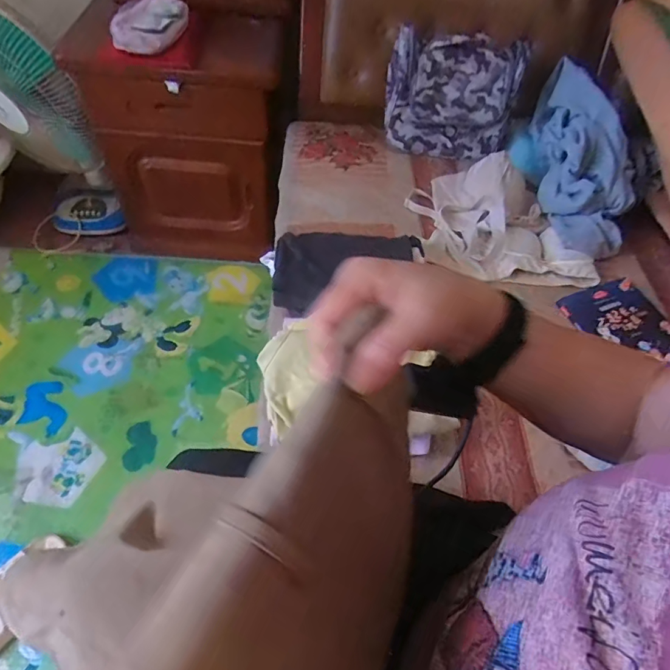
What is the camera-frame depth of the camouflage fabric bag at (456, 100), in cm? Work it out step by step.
Edges: (385, 86), (516, 106)
Actual size across the line of sight ≈ 26.4 cm
Apparent size = √((516 - 385)² + (106 - 86)²) = 133 px
Focal length ≈ 460 px
Depth = focal length × actual size / apparent size = 460 × 26.4 / 133 = 91.3 cm
